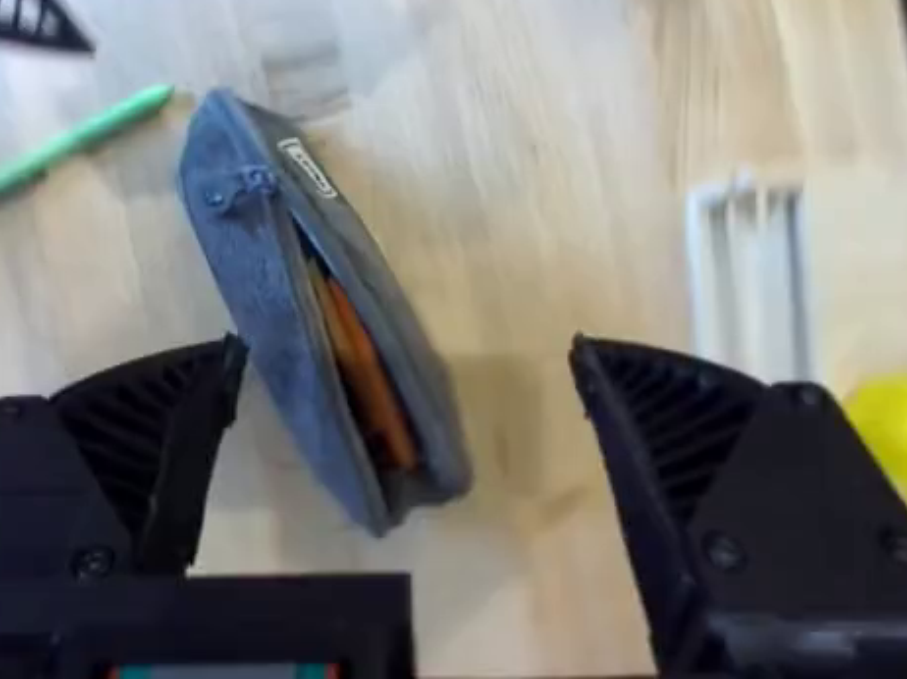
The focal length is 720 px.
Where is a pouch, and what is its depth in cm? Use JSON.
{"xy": [322, 346], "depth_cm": 33.5}
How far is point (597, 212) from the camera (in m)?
0.436
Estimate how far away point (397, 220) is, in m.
0.421
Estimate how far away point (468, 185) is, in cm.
42.7
